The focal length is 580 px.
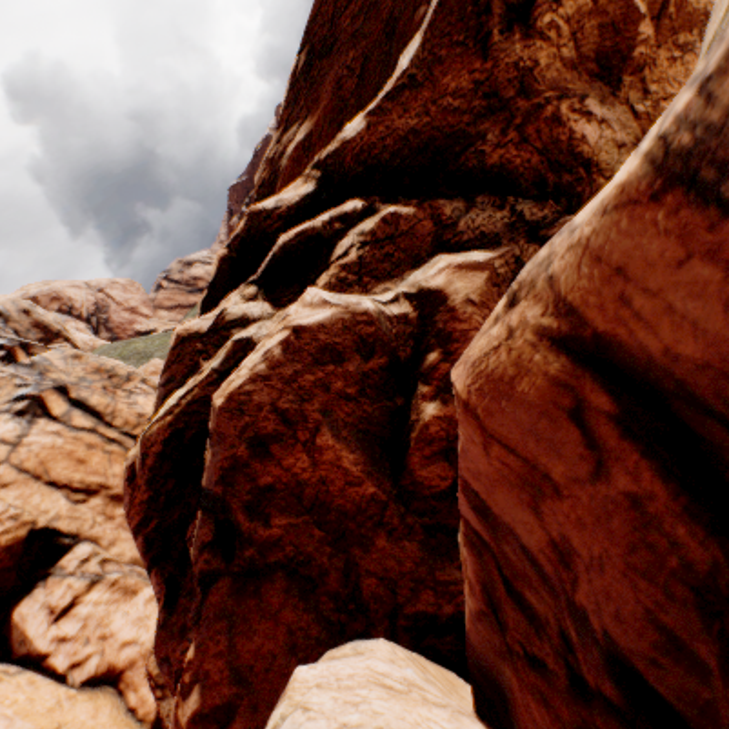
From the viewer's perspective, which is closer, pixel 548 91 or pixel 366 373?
pixel 366 373

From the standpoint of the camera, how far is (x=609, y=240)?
4769 mm

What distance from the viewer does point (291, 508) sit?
9028 millimetres

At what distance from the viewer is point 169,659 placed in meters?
12.8

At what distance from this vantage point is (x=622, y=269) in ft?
15.3

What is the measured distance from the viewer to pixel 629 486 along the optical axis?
450 centimetres

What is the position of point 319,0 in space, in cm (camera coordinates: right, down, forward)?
(-160, -1233, 2032)

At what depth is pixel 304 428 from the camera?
8852 mm

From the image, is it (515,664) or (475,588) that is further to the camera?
(475,588)

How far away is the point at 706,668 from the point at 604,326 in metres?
2.54

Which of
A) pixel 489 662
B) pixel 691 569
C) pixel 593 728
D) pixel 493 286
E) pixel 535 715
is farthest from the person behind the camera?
pixel 493 286

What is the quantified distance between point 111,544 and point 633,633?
994 inches

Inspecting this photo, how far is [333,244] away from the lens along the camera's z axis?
12.2 meters

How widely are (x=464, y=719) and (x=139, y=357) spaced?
7459 cm

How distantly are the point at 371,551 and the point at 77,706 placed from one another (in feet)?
50.3

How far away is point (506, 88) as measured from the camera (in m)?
12.3

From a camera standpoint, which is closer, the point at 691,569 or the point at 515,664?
the point at 691,569

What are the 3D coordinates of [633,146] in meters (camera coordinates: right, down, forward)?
(5.94, -4.81, 13.45)

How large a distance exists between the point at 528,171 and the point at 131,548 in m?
22.8

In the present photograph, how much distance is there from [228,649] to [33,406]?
24.1 metres

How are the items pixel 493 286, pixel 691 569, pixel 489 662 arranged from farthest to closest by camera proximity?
pixel 493 286 → pixel 489 662 → pixel 691 569

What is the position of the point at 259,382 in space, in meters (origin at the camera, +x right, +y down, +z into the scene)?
(-1.64, 0.29, 8.87)

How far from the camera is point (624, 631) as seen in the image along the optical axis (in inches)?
174
